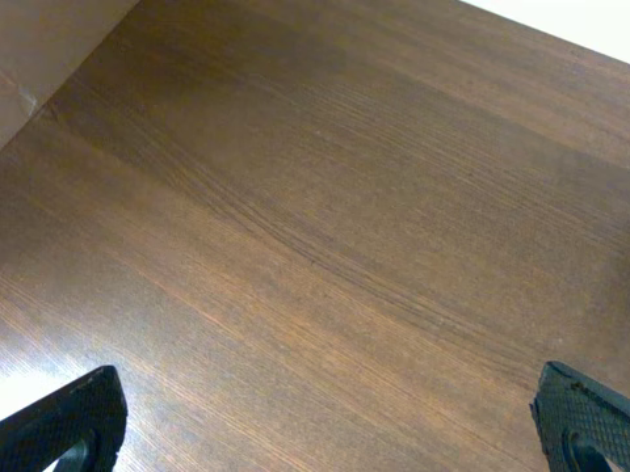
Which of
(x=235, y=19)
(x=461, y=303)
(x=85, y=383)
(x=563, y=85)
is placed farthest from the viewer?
(x=235, y=19)

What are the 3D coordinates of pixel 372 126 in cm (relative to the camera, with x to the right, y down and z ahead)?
(7.0, -13.4, 51.7)

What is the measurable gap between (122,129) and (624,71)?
2.085 feet

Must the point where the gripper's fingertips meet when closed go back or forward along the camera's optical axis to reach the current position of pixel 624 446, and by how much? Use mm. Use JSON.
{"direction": "back", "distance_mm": 30}

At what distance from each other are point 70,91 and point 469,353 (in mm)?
599

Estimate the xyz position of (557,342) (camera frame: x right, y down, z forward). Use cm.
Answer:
(24.1, 10.6, 41.0)

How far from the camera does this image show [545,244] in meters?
0.445

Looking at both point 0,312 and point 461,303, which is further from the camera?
point 0,312

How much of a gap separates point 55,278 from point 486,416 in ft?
1.578

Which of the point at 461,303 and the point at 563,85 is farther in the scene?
the point at 563,85

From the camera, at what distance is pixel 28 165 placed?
21.62 inches

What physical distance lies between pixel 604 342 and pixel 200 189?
1.523 ft

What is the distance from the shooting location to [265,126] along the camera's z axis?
533mm

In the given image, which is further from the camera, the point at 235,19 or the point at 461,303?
the point at 235,19

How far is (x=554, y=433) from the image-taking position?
0.086m

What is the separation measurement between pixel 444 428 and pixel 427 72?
416 millimetres

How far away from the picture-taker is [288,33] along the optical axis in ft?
1.908

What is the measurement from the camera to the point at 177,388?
43.5cm

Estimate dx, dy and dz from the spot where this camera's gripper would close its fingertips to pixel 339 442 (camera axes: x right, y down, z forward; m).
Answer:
(0.020, 0.162, 0.307)

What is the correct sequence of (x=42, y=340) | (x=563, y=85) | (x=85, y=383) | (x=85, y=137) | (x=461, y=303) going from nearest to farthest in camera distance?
(x=85, y=383) → (x=461, y=303) → (x=42, y=340) → (x=563, y=85) → (x=85, y=137)

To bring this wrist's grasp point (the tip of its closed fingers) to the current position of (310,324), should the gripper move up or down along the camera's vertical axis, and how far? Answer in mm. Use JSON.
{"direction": "down", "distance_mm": 58}

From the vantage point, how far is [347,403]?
413mm

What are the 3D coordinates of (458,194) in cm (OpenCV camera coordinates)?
(16.3, -4.7, 47.5)

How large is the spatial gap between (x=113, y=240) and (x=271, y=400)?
0.258 metres

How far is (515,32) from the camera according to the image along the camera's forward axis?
545 millimetres

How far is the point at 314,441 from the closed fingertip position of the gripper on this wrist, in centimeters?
34.9

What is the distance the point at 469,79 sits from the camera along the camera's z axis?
1.730ft
